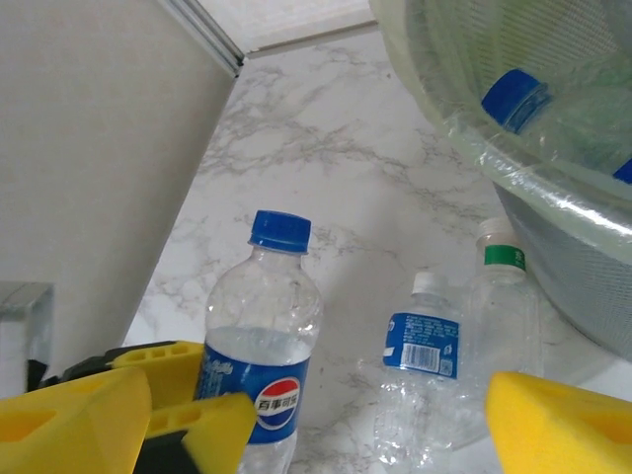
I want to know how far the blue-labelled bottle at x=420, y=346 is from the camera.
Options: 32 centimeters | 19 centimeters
32 centimeters
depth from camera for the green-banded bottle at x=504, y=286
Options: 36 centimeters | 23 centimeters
36 centimeters
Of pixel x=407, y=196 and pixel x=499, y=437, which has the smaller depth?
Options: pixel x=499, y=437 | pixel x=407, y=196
pixel x=499, y=437
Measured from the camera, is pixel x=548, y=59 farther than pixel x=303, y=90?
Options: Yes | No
No
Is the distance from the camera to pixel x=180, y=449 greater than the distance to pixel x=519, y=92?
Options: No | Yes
No
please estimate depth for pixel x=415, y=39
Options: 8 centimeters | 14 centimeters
14 centimeters
